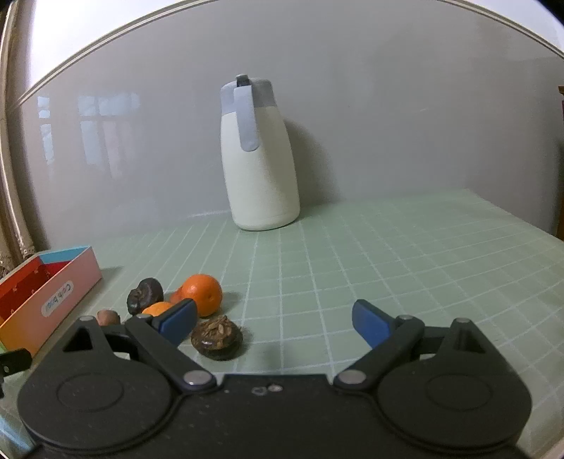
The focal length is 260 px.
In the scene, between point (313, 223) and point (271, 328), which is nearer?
point (271, 328)

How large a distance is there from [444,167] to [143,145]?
28.60 inches

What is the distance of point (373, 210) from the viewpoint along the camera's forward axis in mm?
478

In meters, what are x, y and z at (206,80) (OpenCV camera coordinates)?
(-0.153, -0.350, 0.484)

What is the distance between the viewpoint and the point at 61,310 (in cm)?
26.2

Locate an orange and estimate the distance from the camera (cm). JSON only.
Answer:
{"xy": [202, 294], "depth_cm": 24.1}

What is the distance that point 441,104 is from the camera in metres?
0.470

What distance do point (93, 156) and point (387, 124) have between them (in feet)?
2.413

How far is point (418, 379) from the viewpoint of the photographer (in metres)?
0.051

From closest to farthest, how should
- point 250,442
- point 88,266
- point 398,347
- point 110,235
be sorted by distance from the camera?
point 250,442 → point 398,347 → point 88,266 → point 110,235

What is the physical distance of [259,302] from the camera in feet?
0.885

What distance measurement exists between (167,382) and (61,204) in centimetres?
84.7

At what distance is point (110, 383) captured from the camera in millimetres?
47

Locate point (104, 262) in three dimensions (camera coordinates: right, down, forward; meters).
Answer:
(-0.344, 0.045, 0.444)

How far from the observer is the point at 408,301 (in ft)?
0.739

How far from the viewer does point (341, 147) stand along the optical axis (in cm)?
52.7

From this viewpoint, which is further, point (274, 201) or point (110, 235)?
point (110, 235)

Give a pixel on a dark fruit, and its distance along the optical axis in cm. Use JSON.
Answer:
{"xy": [217, 337], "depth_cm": 19.6}

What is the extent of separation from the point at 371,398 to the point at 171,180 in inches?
24.04
